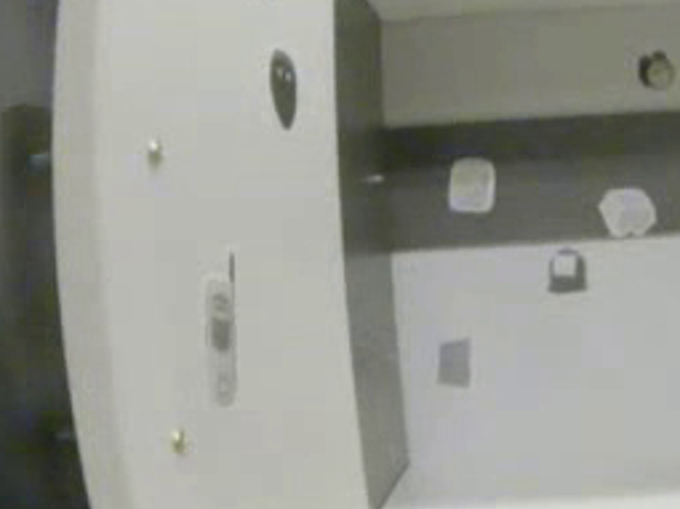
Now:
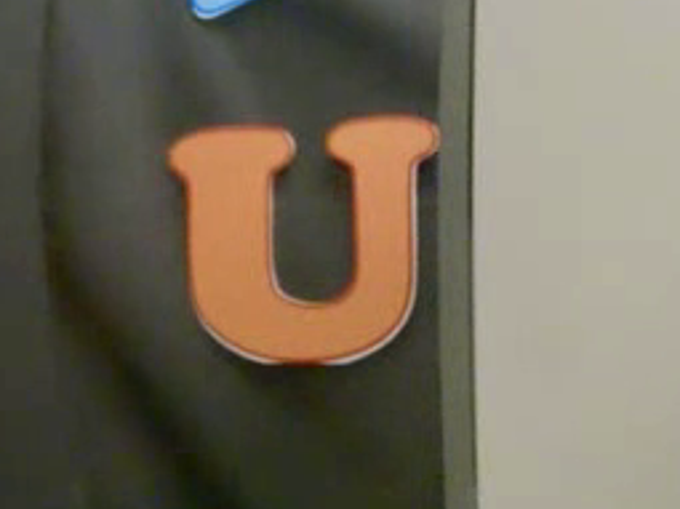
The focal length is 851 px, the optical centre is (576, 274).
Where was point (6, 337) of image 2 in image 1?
out of view
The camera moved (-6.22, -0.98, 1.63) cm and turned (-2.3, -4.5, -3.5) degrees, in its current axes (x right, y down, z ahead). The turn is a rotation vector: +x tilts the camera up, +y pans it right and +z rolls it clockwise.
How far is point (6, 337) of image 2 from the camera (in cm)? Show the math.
Match in image 1: out of view, so can't triangulate
Depth by eye ≈ 78.8 cm
